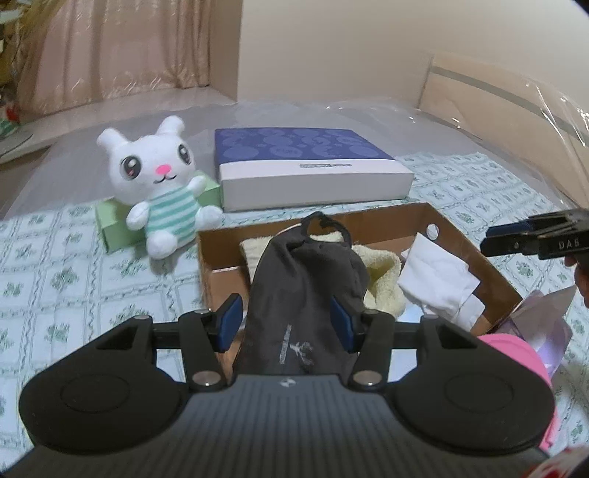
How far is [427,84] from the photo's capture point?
4.783 feet

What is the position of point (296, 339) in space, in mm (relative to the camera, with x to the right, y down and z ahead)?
(7, 83, 203)

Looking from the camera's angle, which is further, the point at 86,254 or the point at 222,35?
the point at 222,35

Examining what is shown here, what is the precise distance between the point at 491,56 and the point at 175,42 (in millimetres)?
1966

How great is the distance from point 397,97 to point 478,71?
22.84 inches

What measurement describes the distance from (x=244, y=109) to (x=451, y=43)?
151.4 cm

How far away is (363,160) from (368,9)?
1196 mm

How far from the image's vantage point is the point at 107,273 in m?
0.293

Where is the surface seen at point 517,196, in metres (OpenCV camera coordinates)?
(0.734, -0.116, 0.645)

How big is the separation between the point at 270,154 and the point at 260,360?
37.1 centimetres

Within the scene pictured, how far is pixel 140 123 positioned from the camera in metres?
0.808

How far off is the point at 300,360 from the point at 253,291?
68mm

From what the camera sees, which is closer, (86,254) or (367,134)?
(86,254)

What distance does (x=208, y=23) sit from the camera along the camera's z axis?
4.204 ft

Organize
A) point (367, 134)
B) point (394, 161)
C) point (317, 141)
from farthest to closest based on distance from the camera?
1. point (367, 134)
2. point (317, 141)
3. point (394, 161)

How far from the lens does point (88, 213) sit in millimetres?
380

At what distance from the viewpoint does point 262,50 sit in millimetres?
1004

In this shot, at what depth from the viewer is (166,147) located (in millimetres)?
307

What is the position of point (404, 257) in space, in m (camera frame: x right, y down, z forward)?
(0.160, 0.034, 0.355)

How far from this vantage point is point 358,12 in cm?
103.2

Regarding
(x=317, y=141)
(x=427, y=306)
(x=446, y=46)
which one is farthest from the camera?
(x=446, y=46)

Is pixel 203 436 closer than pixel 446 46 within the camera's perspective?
Yes

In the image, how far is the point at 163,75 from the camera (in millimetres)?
1456
